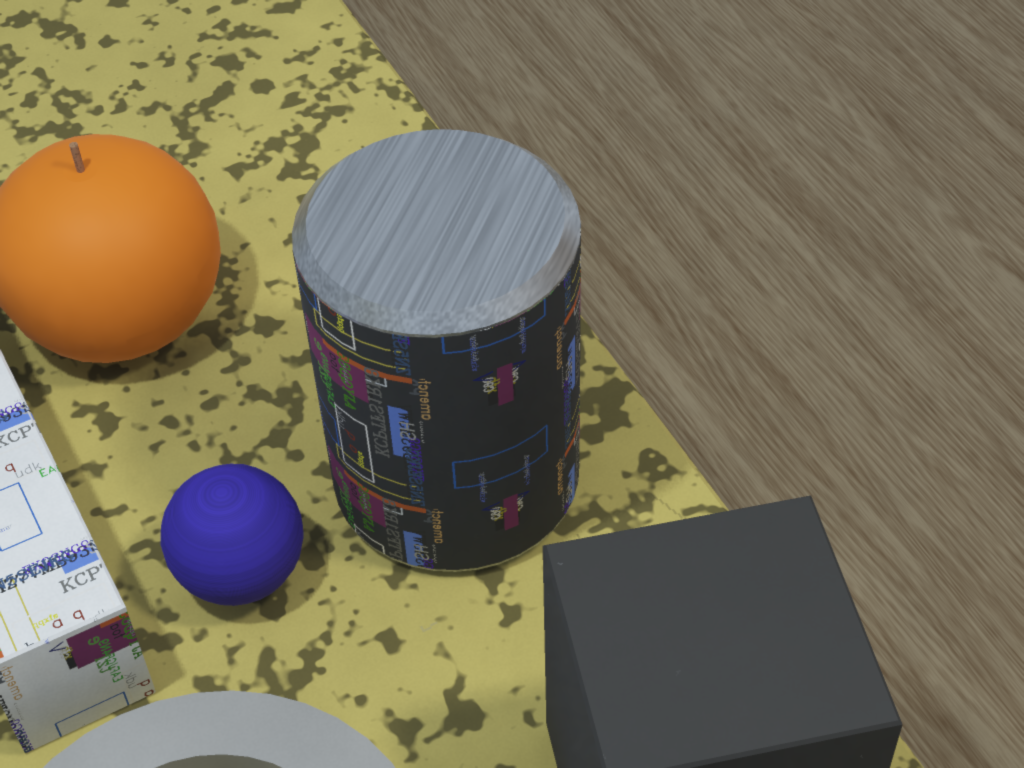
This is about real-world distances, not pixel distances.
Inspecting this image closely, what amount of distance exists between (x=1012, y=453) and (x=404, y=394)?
0.99m

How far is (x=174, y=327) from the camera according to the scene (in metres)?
0.54

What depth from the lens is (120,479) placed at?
20.79 inches

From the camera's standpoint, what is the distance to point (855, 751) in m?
0.38

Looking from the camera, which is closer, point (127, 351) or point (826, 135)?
point (127, 351)

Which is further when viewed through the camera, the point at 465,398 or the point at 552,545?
the point at 465,398

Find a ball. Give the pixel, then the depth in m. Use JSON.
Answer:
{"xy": [231, 534], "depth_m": 0.470}

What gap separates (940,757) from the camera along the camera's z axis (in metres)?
1.18

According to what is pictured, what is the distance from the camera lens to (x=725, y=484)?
4.365 ft

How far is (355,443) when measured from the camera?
1.533 ft

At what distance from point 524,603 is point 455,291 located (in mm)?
113

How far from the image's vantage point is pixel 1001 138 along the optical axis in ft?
5.17

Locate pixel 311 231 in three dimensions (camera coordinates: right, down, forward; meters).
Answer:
(-0.051, -0.039, 0.439)

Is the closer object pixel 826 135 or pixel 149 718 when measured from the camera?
pixel 149 718

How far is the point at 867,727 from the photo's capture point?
372mm

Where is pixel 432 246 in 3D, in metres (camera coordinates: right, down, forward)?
(-0.020, -0.034, 0.434)

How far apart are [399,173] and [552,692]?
139 millimetres

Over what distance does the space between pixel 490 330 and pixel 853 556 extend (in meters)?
0.91
